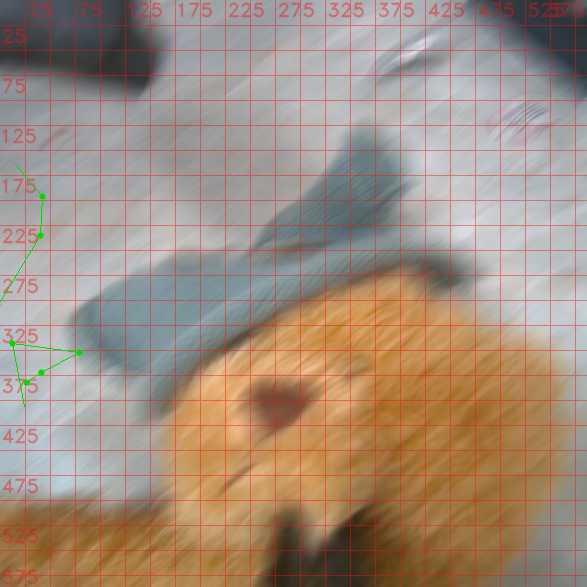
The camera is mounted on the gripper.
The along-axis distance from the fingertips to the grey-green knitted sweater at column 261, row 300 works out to 1.0 in.
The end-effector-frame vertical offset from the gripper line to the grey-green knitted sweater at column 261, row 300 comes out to 1.9 in up.
